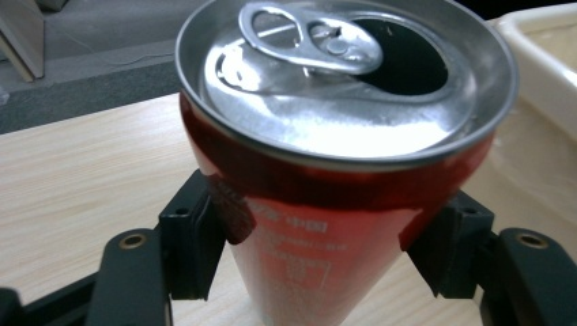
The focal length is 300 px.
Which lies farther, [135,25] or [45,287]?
[135,25]

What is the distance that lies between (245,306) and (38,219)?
173 mm

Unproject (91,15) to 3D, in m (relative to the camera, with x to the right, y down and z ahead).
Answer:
(-1.081, -0.814, 1.609)

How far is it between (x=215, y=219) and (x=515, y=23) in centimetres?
17.3

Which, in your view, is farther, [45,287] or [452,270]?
[45,287]

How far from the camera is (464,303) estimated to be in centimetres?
21.0

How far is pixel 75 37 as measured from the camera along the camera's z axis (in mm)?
1471

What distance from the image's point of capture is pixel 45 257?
0.683 ft

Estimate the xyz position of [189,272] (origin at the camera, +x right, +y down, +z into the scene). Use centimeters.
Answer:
(-2.5, 2.7, 7.4)

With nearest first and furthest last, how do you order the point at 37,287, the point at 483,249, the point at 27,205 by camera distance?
the point at 483,249, the point at 37,287, the point at 27,205

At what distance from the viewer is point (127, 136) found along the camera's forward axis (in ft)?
0.924

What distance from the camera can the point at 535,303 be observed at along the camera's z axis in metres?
0.050

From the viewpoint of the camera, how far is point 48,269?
0.203 m

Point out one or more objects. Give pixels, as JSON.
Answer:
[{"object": "red can", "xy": [320, 224]}]

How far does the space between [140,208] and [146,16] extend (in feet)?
5.844

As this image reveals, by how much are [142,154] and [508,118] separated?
273mm

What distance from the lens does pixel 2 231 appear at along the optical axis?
217 millimetres

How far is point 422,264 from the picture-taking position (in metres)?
0.086
